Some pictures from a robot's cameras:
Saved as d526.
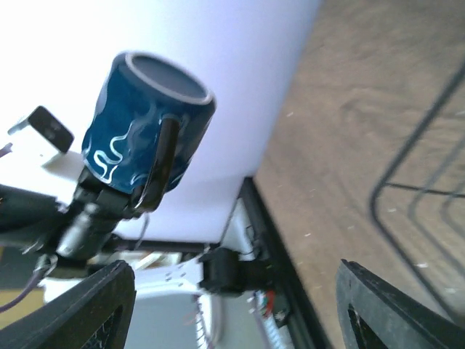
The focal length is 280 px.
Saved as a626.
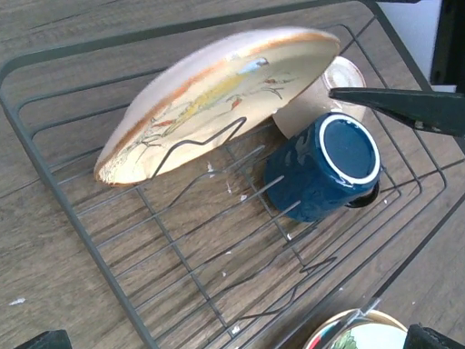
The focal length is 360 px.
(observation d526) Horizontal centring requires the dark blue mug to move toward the right.
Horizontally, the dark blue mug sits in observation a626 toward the right.
